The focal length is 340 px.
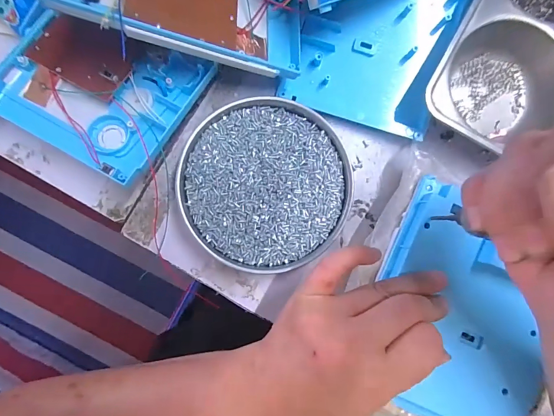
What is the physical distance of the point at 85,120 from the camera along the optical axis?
0.26 metres

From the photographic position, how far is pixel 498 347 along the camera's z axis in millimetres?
233

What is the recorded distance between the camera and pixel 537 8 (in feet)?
0.94

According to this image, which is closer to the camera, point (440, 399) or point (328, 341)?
point (328, 341)

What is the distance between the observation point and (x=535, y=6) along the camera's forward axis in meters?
0.28

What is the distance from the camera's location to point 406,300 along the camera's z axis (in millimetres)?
199

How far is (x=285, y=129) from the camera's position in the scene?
0.28 metres

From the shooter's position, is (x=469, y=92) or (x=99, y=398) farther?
(x=469, y=92)

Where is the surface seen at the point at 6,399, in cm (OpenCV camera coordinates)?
(-19.0, 13.4, 23.7)

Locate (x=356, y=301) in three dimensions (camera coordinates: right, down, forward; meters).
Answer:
(0.048, 0.056, 0.202)

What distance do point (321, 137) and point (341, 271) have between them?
11.7cm

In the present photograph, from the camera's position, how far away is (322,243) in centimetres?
26.9

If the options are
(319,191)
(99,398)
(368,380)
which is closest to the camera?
(368,380)

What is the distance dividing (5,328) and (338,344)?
1090 millimetres

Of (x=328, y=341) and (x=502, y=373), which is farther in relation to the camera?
(x=502, y=373)

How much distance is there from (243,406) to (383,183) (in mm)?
202

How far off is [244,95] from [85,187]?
15.5cm

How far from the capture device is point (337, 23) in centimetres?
28.1

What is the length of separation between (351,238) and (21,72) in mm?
295

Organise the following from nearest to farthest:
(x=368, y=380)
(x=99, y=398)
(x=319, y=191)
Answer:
1. (x=368, y=380)
2. (x=99, y=398)
3. (x=319, y=191)

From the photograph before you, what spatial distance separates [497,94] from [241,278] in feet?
0.89

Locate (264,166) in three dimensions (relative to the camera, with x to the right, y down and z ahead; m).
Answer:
(-0.010, -0.035, 0.282)

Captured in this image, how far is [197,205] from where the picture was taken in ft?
0.90
